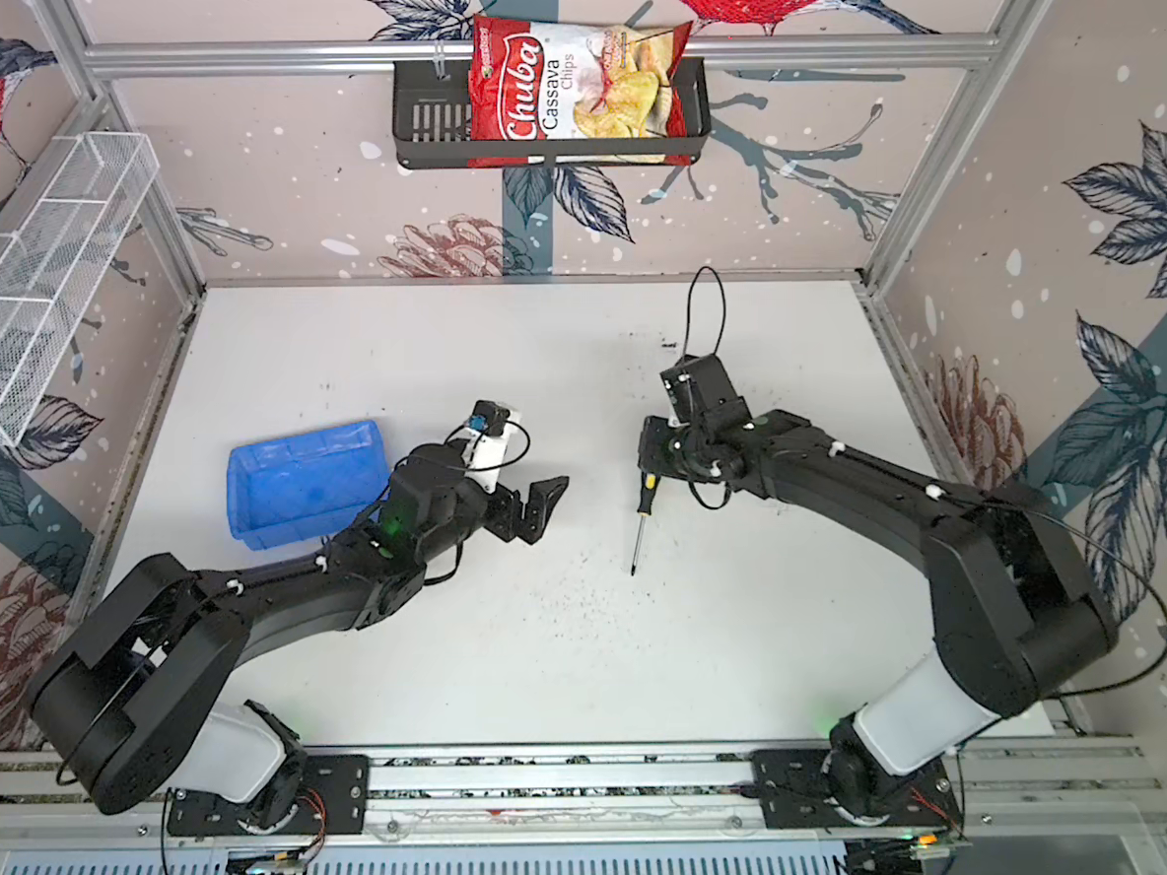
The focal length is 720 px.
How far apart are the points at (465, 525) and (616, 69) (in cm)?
56.5
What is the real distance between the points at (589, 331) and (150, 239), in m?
0.725
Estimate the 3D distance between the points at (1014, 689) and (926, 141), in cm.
86.2
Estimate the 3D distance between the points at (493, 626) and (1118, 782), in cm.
68.8
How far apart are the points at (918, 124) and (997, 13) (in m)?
0.172
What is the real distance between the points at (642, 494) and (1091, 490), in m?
0.508
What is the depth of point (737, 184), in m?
1.145
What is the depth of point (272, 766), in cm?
62.8
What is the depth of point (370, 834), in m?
0.729
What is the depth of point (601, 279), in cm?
127.7
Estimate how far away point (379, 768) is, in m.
0.776
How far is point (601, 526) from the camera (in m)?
0.922
